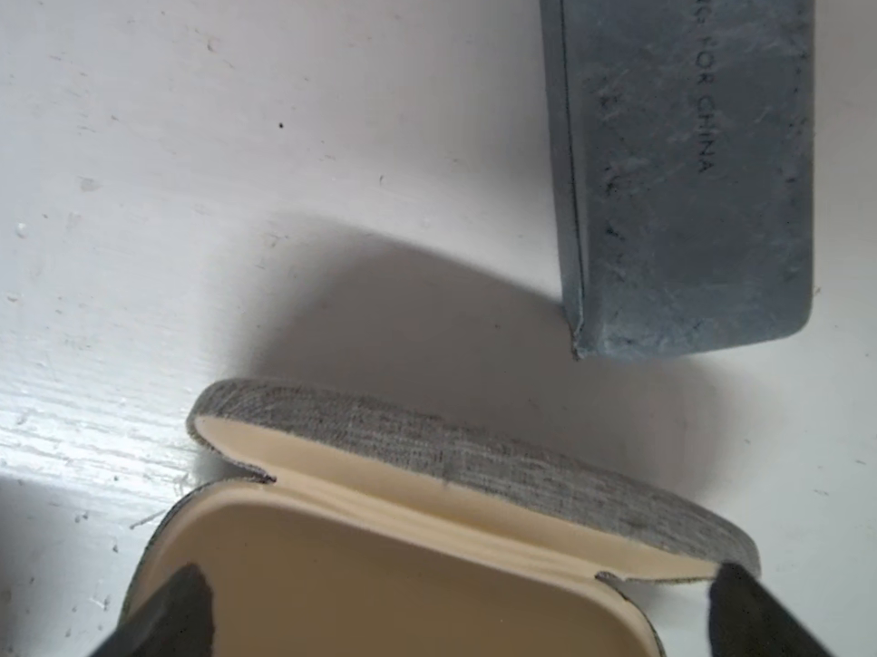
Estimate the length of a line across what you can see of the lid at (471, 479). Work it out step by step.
Actual size ~ 14.8 cm
Edges: (199, 398), (759, 566)
Size in the image = sqrt((759 - 199)**2 + (566 - 398)**2) = 585 px
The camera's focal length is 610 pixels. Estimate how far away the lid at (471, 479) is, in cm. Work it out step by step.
Depth = focal length * actual size / size in the image = 610 * 14.8 / 585 = 15.4 cm
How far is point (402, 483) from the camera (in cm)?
14.5
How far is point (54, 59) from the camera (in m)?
0.16
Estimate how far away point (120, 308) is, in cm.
17.4
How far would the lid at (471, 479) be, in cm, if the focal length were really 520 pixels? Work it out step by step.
Depth = focal length * actual size / size in the image = 520 * 14.8 / 585 = 13.2 cm
